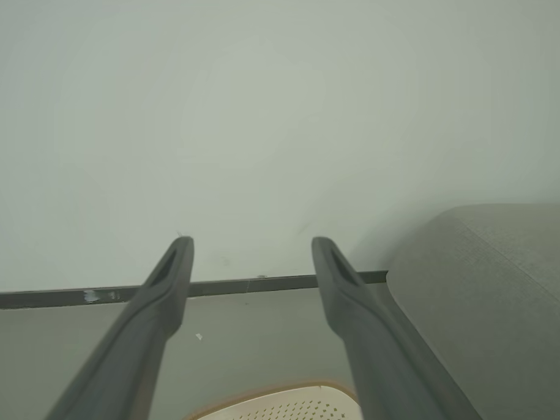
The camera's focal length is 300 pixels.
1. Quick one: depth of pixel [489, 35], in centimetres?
51.9 cm.
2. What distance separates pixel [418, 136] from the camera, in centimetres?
61.4 cm.
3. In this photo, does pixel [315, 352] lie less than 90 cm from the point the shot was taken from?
Yes.
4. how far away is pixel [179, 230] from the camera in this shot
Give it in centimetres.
59.6 cm.
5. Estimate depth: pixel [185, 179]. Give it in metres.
0.531 m.
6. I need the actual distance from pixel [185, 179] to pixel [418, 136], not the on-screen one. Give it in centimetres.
46.6 cm.
